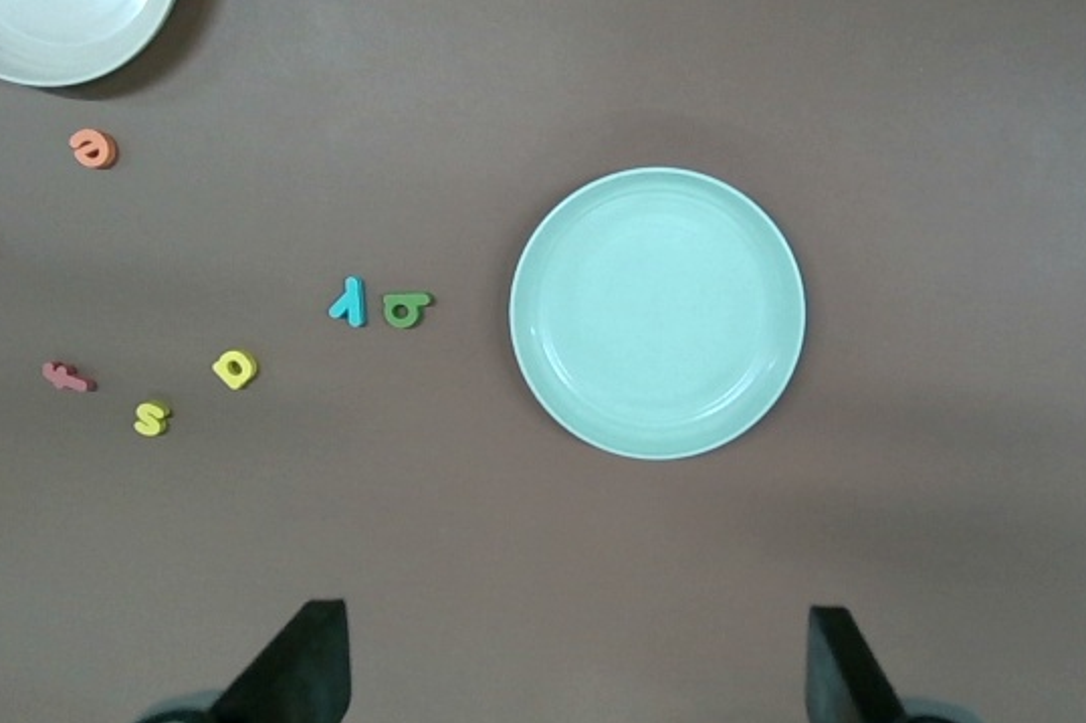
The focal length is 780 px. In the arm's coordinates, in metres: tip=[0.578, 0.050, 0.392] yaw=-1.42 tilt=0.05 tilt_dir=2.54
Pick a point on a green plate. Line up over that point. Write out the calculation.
Green plate: pixel (657, 293)
Spot straight below the gripper: (635, 338)
Error right in the picture ≈ 0.015 m
Error up in the picture ≈ 0.031 m
Picture right, in the arm's axes = (cos(yaw), sin(yaw)) = (cos(-1.42), sin(-1.42)) = (0.150, -0.989)
Picture up, in the arm's axes = (-sin(yaw), cos(yaw)) = (0.989, 0.150)
Move = error right · picture right + error up · picture up = 0.015 · (0.150, -0.989) + 0.031 · (0.989, 0.150) = (0.033, -0.010) m
New position = tip + move = (0.578, 0.050) + (0.033, -0.010) = (0.611, 0.040) m
Length of the move = √(0.033² + (-0.010)²) = 0.034 m
Lined up before moving (within 0.02 m)? 0.034 ≥ 0.02, so no
